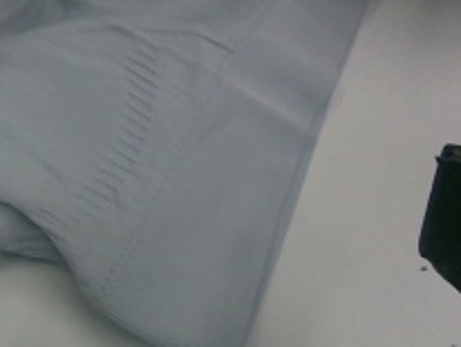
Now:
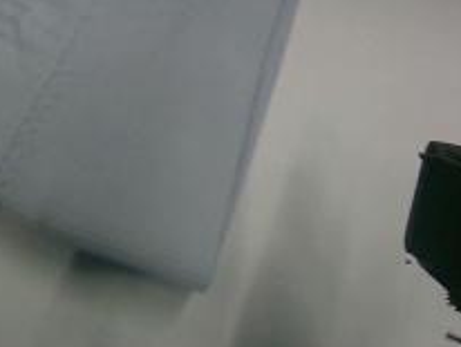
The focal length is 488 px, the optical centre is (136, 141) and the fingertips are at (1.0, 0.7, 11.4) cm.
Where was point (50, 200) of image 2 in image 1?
[134, 310]
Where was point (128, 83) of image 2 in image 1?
[186, 234]
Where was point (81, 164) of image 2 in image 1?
[154, 287]
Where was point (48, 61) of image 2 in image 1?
[135, 218]
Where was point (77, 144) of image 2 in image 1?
[152, 274]
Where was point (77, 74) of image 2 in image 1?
[153, 227]
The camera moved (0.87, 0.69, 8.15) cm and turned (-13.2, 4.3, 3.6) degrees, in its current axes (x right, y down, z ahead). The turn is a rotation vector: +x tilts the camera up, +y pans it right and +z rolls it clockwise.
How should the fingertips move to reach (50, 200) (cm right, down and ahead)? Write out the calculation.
Same point in image 1: (134, 310)
Lens distortion: small
Corrected for the turn = (134, 310) rotated by (13.2, -4.3, -3.6) degrees = (105, 193)
Disparity in x = 105 - 50 = 55 px
Pixels from centre = 105 - 136 = -31 px
Depth = (focal length * move right - pixels from centre * move ahead) / disparity = (488 * 0.87 - (-31) * 8.15) / 55 = (424.56 - (-252.65)) / 55 = 677.21 / 55 = 12.3 cm
Right of the camera = (x - centre x) * depth / focal length = (50 - 136) * 12.3 / 488 = -2.2 cm
Down from the camera = (y - centre y) * depth / focal length = (200 - 141) * 12.3 / 488 = 1.5 cm
Offset = (right, down, depth) - fingertips = (-2.2, 1.5, 12.3) - (1.0, 0.7, 11.4) = (-3.2, 0.8, 0.9) cm
Between the fingers? maybe
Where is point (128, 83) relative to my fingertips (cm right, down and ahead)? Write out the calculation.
Same point in image 1: (186, 234)
Lens distortion: small
Corrected for the turn = (186, 234) rotated by (13.2, -4.3, -3.6) degrees = (151, 118)
Disparity in y = 118 - 83 = 35 px
Pixels from centre = 118 - 141 = -23 px
Depth = (focal length * move down - pixels from centre * move ahead) / disparity = (488 * 0.69 - (-23) * 8.15) / 35 = (336.72 - (-187.45)) / 35 = 524.17 / 35 = 15.0 cm
Right of the camera = (x - centre x) * depth / focal length = (128 - 136) * 15.0 / 488 = -0.2 cm
Down from the camera = (y - centre y) * depth / focal length = (83 - 141) * 15.0 / 488 = -1.8 cm
Offset = (right, down, depth) - fingertips = (-0.2, -1.8, 15.0) - (1.0, 0.7, 11.4) = (-1.2, -2.5, 3.6) cm
Between the fingers? no
